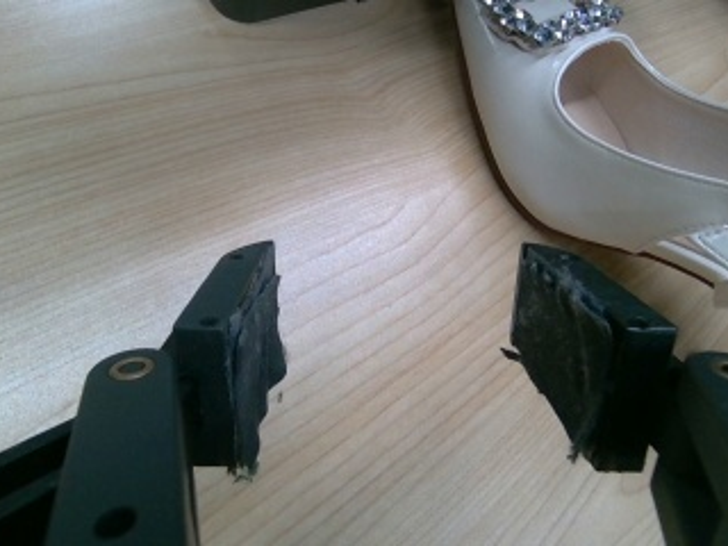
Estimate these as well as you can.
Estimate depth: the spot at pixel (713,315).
Approx. 9.1 inches
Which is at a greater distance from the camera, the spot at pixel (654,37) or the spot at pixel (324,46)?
The spot at pixel (654,37)
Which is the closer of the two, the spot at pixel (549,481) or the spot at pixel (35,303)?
The spot at pixel (35,303)
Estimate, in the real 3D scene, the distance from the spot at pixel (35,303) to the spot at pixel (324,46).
Approx. 5.8 inches
